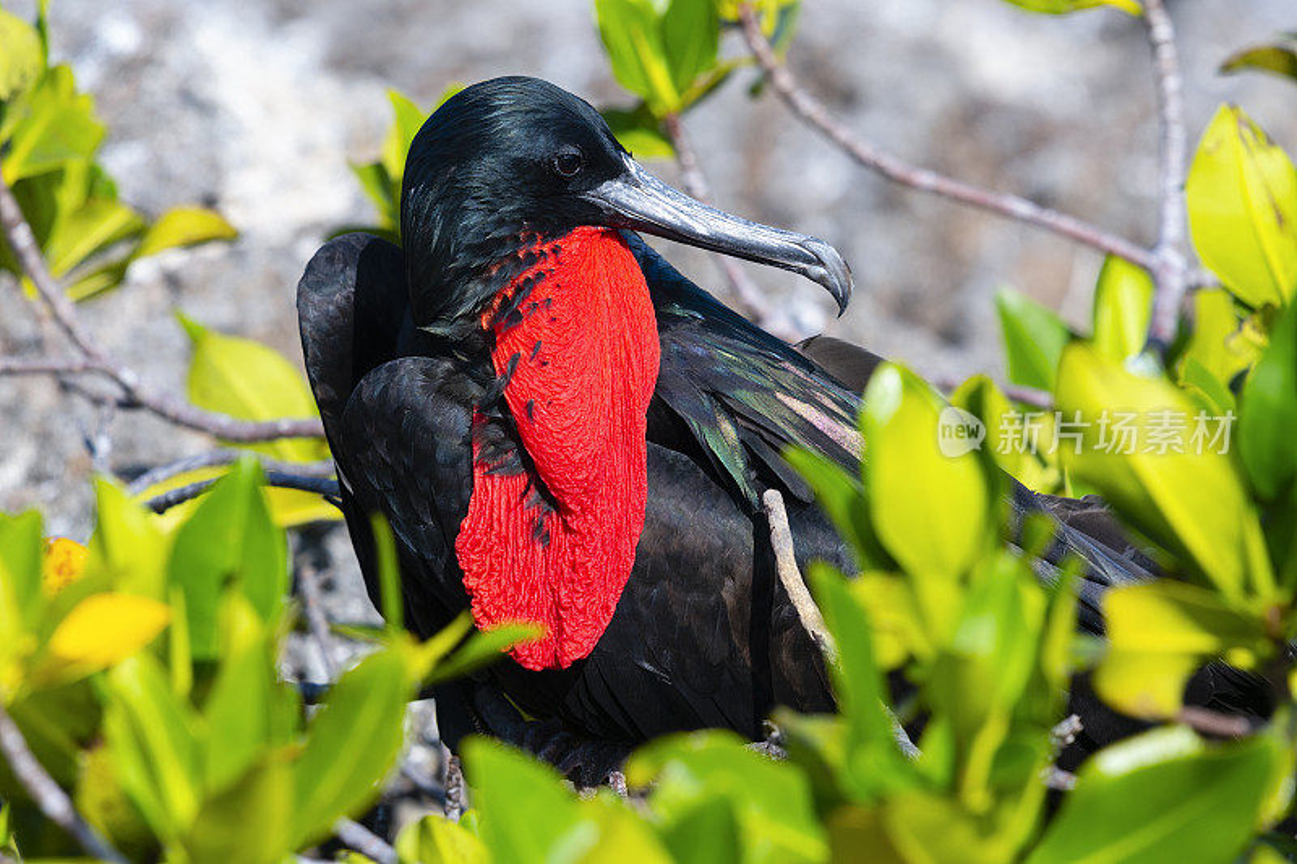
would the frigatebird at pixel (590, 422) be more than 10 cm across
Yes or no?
yes
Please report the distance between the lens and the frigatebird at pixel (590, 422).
91.0 cm
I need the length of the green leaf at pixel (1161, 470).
8.9 cm
